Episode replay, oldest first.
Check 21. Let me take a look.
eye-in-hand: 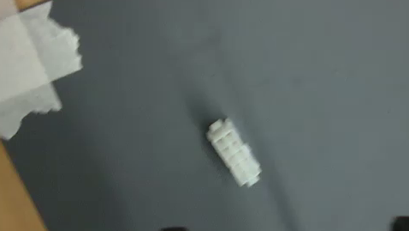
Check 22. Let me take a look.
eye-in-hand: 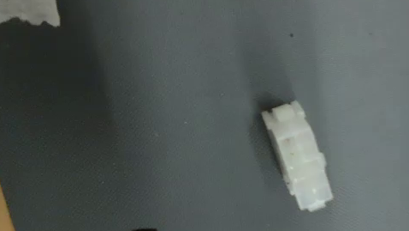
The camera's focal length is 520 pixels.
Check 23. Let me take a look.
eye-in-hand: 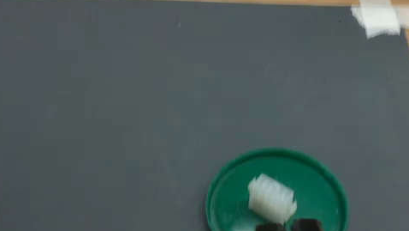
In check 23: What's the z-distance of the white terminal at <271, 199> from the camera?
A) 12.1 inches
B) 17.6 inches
A
